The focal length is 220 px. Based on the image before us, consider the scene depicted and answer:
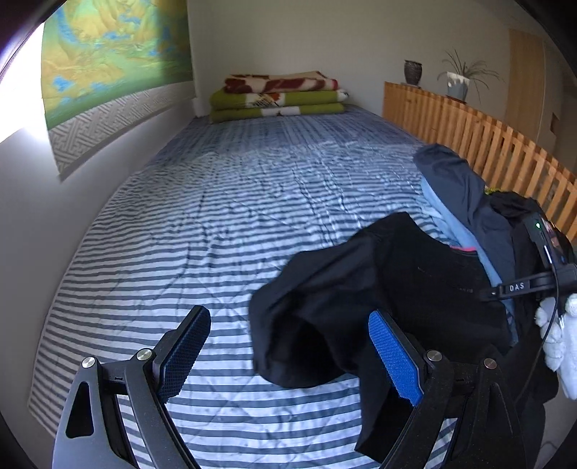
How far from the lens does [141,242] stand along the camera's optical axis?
1.524 ft

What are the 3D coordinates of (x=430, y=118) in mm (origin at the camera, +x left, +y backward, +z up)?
(-751, -838, 635)

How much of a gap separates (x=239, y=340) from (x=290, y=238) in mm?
223

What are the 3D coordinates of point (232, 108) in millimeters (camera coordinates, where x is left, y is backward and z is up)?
(336, -1212, 849)

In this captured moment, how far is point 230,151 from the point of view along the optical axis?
822 millimetres

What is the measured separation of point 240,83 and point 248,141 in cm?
62.3

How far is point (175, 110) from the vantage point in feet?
3.687

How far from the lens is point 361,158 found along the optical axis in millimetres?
694

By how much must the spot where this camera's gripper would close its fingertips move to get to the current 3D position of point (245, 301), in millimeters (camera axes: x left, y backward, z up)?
(63, -215, -62)

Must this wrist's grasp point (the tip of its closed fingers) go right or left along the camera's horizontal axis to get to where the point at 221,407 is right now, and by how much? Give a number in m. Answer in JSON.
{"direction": "left", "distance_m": 0.083}

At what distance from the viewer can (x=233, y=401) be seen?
230 mm

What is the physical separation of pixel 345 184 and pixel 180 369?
575 mm

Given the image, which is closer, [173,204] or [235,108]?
[173,204]

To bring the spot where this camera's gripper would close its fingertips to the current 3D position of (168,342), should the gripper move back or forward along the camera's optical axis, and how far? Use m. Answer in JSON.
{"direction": "back", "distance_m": 0.052}

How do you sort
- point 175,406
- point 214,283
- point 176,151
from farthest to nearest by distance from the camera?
point 176,151 → point 214,283 → point 175,406

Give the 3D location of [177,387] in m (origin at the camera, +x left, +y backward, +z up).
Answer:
(0.045, -0.070, -0.061)

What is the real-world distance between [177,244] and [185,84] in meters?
1.344

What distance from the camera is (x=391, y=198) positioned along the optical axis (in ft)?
1.667

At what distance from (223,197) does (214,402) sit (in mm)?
485

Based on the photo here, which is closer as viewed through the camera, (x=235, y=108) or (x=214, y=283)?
(x=214, y=283)

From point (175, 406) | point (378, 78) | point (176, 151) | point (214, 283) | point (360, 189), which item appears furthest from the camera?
point (378, 78)

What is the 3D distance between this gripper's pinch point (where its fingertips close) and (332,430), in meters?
0.212

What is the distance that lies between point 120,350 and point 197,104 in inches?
71.86

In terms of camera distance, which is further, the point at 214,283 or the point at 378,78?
the point at 378,78

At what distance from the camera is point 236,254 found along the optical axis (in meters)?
0.425

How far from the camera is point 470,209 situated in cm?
33.3

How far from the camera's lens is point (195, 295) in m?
0.359
